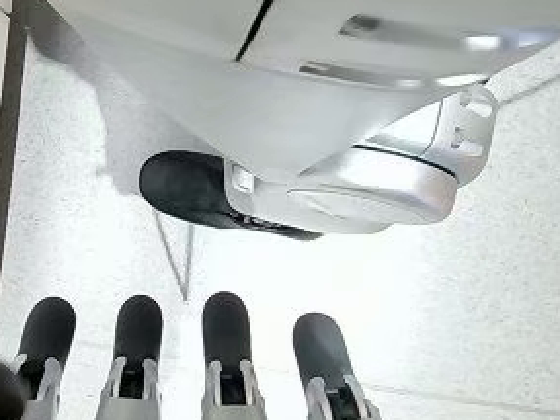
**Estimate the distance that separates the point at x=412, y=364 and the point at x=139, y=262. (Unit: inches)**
Just about 10.3 inches.

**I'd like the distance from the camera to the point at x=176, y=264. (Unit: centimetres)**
56.4 centimetres or so.

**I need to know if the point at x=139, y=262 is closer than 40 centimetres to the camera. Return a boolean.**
False

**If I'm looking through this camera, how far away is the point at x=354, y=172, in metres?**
0.268 metres from the camera.

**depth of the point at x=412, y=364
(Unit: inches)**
23.2 inches.

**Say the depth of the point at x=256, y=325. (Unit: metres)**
Roughly 0.572 metres.

